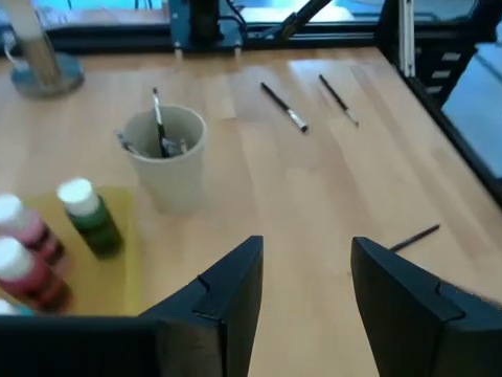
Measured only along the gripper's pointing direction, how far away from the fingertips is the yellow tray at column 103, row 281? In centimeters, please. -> 19.7cm
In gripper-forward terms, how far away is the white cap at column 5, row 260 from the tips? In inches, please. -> 4.7in
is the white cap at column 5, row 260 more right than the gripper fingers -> no
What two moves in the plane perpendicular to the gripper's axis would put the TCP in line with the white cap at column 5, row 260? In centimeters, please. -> 21.0cm to the left, then 7.7cm down
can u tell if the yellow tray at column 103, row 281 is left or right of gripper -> left
